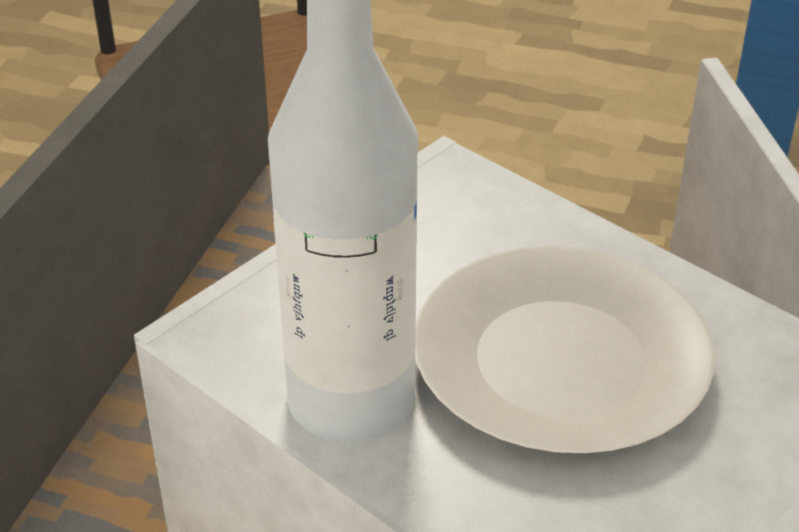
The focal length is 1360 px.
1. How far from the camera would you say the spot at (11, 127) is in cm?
312.4
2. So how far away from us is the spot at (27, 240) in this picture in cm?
103.1
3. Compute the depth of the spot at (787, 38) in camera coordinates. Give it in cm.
271.1
